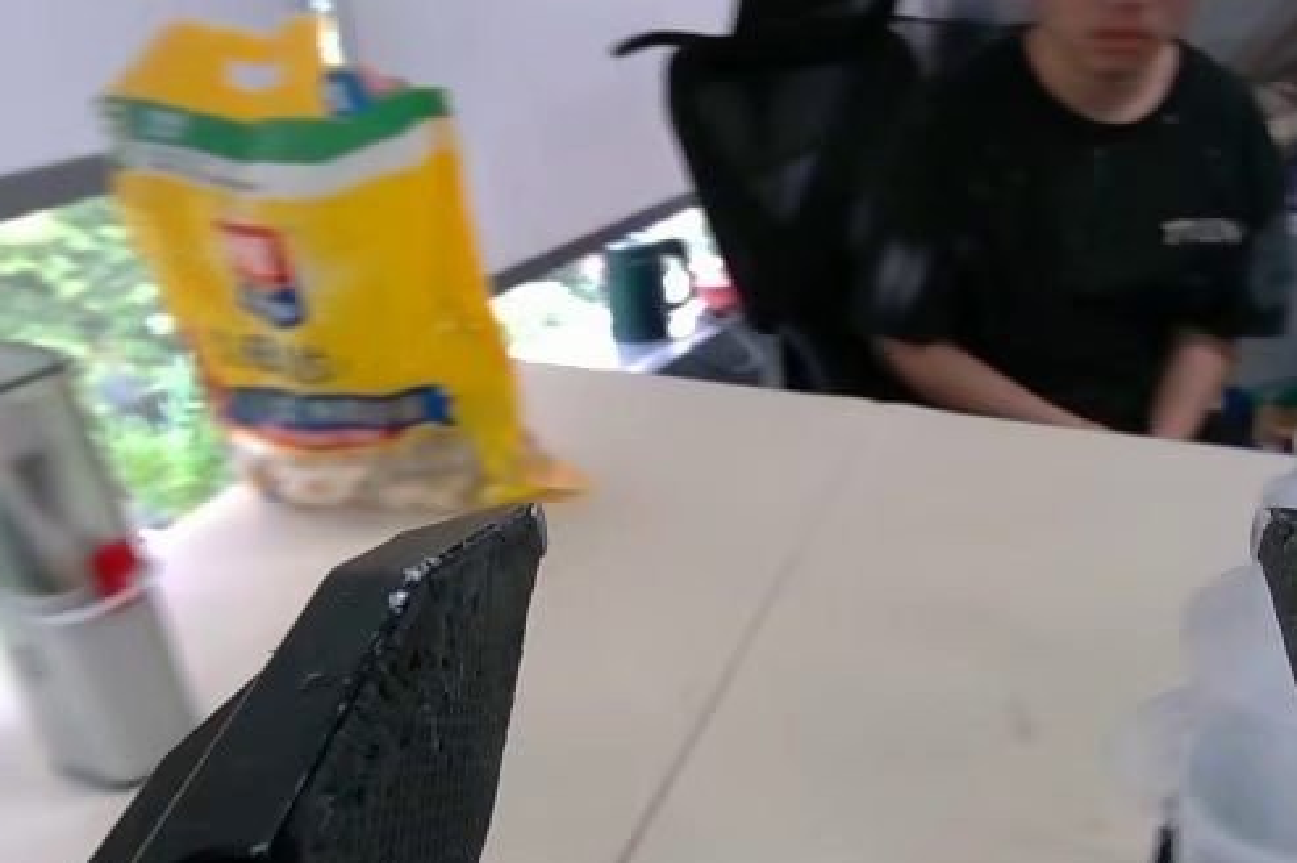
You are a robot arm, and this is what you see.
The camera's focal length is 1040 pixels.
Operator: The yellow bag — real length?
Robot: Around 27.3 cm.
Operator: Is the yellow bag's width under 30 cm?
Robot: Yes.
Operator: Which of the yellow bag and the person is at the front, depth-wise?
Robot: The yellow bag.
